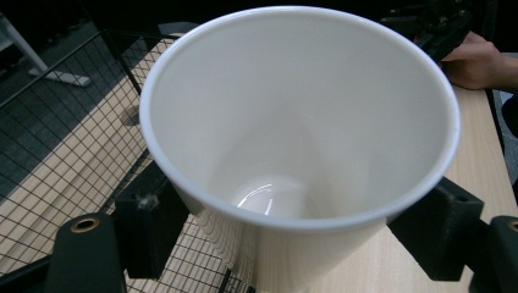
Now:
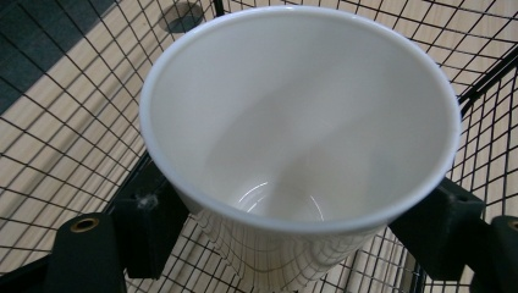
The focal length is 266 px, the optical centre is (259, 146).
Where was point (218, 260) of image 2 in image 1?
hidden
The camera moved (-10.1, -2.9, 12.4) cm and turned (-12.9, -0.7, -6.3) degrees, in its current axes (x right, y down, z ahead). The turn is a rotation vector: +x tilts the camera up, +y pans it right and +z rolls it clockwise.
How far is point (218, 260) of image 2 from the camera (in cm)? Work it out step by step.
Same point in image 1: hidden, so can't triangulate
Depth by eye ≈ 17.4 cm
